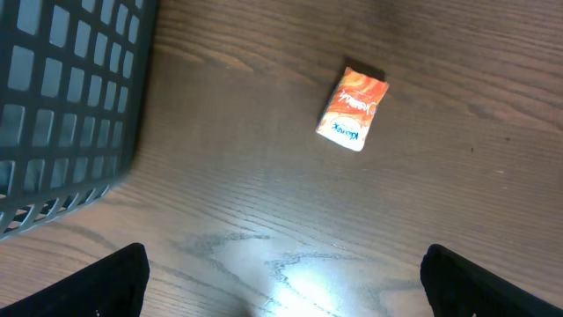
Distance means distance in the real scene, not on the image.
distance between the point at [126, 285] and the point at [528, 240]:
38 cm.
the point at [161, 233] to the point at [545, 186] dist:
43 cm.
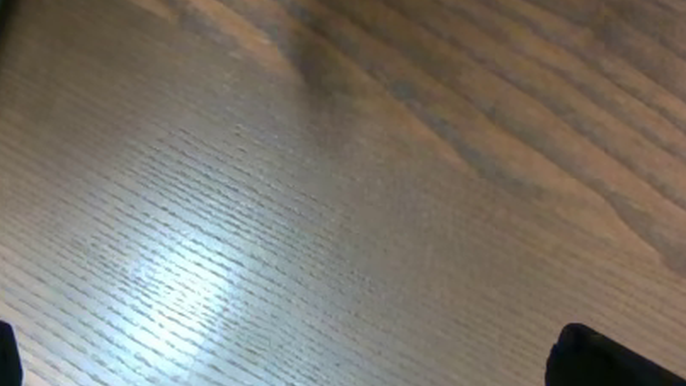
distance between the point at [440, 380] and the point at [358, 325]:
4 cm.
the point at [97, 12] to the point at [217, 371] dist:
16 cm.
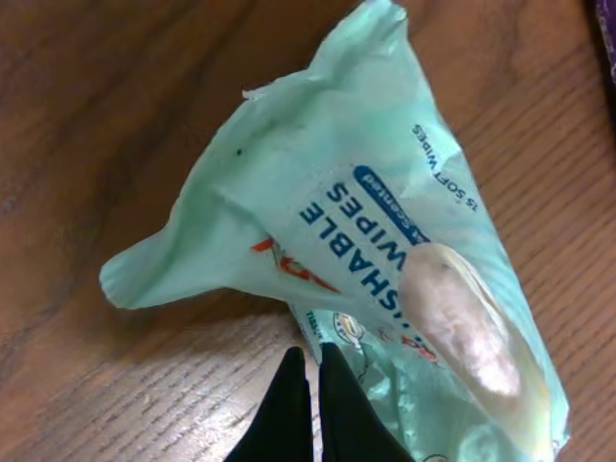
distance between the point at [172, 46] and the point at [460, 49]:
8 cm.
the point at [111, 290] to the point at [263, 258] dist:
4 cm.
